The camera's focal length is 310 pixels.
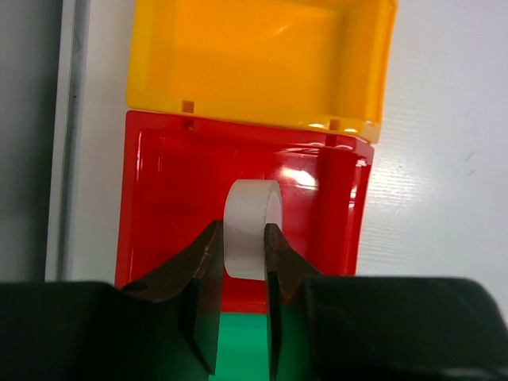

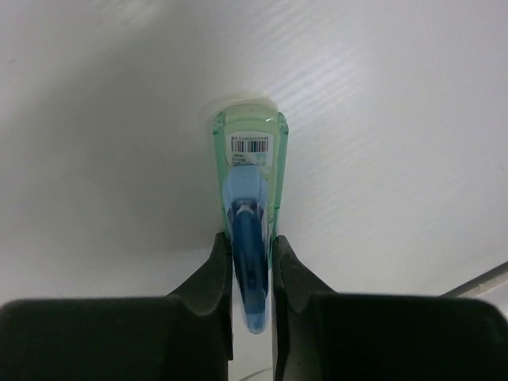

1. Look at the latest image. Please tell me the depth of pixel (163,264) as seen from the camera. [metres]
About 0.150 meters.
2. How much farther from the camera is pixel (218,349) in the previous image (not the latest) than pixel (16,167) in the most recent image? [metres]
0.161 meters.
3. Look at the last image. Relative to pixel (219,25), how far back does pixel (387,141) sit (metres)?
About 0.037 meters.
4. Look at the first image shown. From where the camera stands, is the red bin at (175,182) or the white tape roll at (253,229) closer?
The white tape roll.
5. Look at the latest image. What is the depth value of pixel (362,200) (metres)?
About 0.151 meters.
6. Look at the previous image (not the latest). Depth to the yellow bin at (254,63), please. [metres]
About 0.263 meters.
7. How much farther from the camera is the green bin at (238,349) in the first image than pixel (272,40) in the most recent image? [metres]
0.170 meters.
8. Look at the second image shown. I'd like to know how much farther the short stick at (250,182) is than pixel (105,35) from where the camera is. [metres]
About 0.022 meters.
